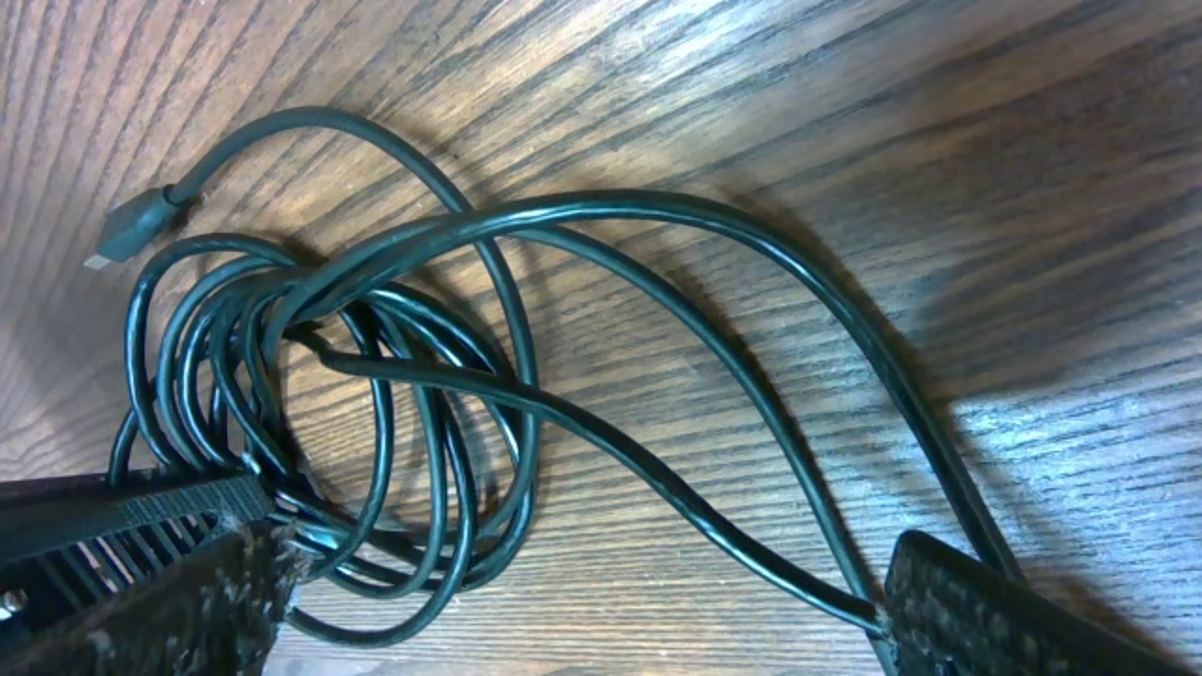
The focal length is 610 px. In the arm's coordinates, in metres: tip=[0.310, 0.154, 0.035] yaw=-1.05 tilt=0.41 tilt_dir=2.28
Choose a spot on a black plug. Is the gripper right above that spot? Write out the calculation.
Black plug: at (147, 215)
Going straight down, the gripper lands at: (678, 404)
Offset right in the picture ~ -0.153 m
Offset up in the picture ~ 0.024 m
Picture right, in the arm's axes = (cos(yaw), sin(yaw)) = (cos(-1.05), sin(-1.05)) = (0.498, -0.867)
Picture up, in the arm's axes = (-sin(yaw), cos(yaw)) = (0.867, 0.498)
Move = offset right * picture right + offset up * picture up = -0.153 * (0.498, -0.867) + 0.024 * (0.867, 0.498) = (-0.055, 0.145) m
New position = tip + move = (0.310, 0.154) + (-0.055, 0.145) = (0.255, 0.299) m
Length of the move = sqrt((-0.055)**2 + 0.145**2) = 0.155 m
Lined up (within 0.02 m)? 0.155 >= 0.02, so no
